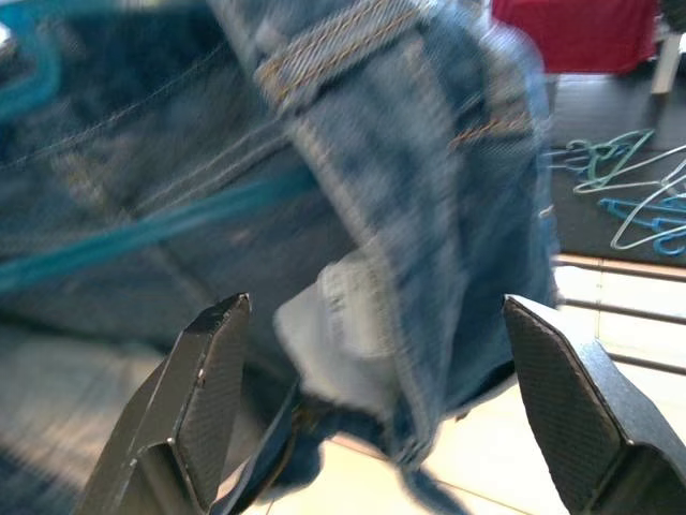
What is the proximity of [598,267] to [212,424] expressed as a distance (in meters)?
1.068

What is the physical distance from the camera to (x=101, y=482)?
0.061 meters

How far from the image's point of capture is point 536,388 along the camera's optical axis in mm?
94

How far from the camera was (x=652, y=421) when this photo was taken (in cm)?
6.7

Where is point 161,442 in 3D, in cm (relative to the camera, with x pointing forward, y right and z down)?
(6.5, -2.7, 2.9)

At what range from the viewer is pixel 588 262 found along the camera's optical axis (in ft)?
3.193

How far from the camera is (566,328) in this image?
0.084m

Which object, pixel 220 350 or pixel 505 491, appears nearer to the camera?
pixel 220 350

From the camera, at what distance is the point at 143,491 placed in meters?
0.064

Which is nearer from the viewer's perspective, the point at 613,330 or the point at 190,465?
the point at 190,465

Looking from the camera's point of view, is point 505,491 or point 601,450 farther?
point 505,491

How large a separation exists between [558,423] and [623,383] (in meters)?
0.016

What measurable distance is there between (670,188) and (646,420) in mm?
1198

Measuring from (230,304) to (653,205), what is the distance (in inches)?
46.16

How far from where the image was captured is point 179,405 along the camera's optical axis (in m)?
0.071

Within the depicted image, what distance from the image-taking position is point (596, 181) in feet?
3.457

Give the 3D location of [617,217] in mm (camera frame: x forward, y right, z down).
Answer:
(1002, 639, -78)
